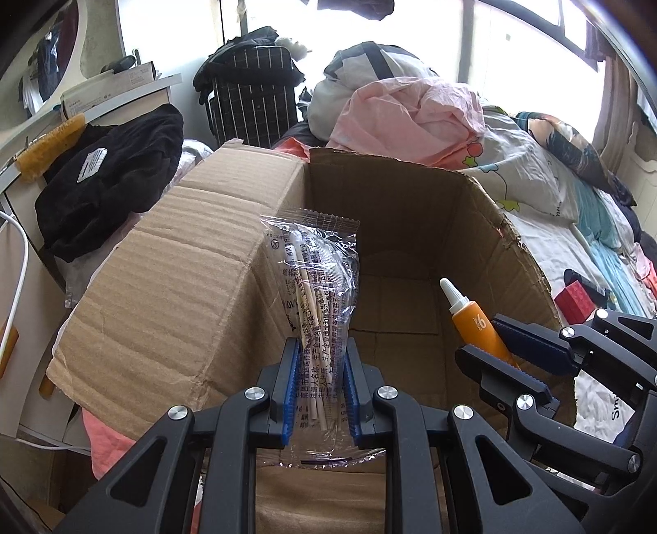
Give me the range from the camera to the swab packet. (Use "none" if it's out of view.)

Around 11.6 cm

